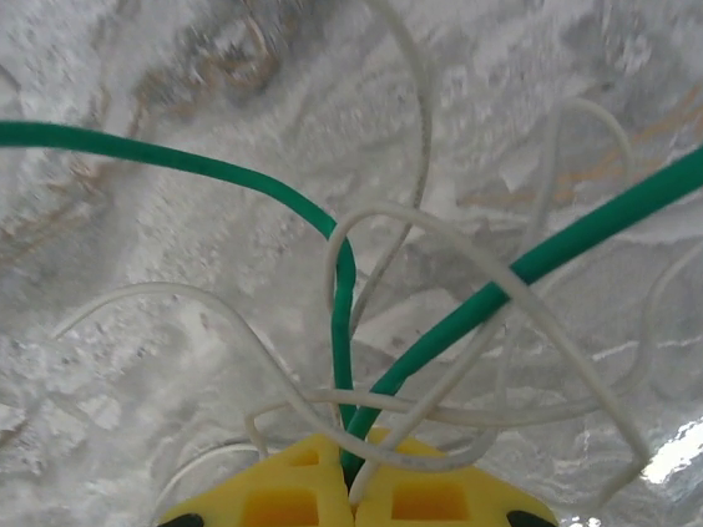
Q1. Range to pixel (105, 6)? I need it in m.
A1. The camera is 0.162 metres from pixel (105, 6).

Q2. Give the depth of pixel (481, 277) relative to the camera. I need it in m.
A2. It's about 0.131 metres away.

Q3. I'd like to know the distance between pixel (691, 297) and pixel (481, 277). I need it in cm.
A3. It comes to 5.0 centimetres.

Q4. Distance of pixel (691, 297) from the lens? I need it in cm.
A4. It's 11.8 centimetres away.

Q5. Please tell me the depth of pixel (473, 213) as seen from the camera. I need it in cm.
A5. It's about 13.1 centimetres away.

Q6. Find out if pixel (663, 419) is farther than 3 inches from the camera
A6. yes

